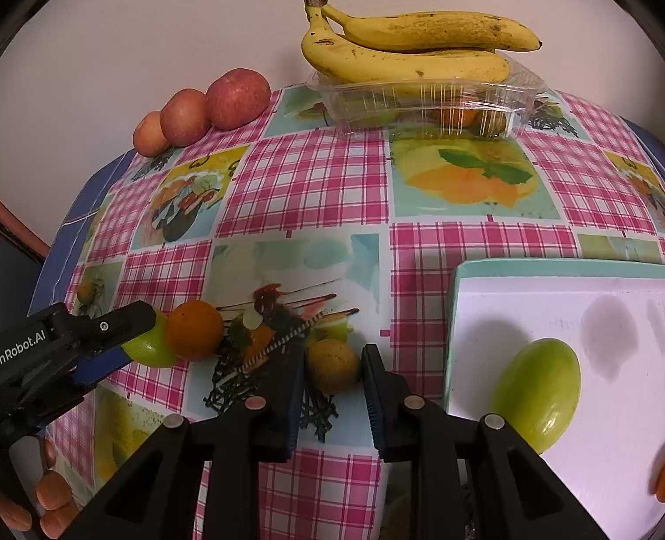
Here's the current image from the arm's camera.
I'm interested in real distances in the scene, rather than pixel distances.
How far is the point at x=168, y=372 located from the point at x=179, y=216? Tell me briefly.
That's roughly 13.5 cm.

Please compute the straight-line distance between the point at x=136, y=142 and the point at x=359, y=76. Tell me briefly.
They're about 32.8 cm apart.

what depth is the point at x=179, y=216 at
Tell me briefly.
About 20.8 cm.

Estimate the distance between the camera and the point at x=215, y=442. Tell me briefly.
About 6.0 cm.

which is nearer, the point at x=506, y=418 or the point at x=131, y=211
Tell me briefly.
The point at x=506, y=418 is in front.

